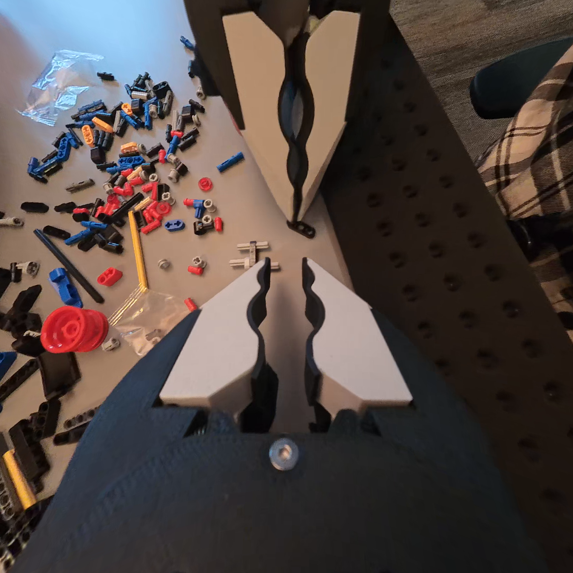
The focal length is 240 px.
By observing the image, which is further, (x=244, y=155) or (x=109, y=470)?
(x=244, y=155)

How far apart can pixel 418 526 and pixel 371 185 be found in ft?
0.543

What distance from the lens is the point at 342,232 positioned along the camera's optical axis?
0.541 ft

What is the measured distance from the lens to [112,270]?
18.3cm

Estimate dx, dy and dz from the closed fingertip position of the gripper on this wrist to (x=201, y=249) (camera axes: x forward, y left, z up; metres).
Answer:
(0.034, 0.066, 0.013)

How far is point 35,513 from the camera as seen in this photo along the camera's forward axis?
145 millimetres

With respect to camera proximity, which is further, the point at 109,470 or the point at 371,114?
the point at 371,114

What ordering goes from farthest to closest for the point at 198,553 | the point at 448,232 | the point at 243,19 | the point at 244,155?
1. the point at 244,155
2. the point at 448,232
3. the point at 243,19
4. the point at 198,553

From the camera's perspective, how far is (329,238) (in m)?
0.176

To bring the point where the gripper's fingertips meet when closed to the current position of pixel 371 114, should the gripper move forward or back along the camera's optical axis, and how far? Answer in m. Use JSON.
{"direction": "forward", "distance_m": 0.023}

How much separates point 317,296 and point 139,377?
67 mm

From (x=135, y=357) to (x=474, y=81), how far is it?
47.7 centimetres

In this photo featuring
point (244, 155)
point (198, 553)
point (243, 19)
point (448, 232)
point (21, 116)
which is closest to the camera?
point (198, 553)

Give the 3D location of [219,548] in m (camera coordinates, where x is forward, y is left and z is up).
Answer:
(0.038, 0.011, -0.042)

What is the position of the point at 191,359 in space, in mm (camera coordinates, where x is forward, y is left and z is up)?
(74, 29, -22)

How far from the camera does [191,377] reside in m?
0.069

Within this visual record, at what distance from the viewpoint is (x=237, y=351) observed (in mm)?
76

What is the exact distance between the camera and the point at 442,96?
1035 mm

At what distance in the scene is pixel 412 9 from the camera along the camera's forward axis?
3.827ft

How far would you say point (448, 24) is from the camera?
1.119m

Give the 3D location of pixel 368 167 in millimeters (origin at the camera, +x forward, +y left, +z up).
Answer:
(164, -56, 81)

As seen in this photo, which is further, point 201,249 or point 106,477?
point 201,249

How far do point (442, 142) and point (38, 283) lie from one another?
32.1 cm

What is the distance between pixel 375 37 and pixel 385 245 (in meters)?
0.101

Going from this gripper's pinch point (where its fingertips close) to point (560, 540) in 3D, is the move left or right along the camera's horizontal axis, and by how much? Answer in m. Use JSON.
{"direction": "right", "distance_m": 0.122}

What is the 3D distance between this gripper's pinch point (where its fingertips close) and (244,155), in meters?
0.113

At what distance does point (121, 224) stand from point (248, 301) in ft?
0.538
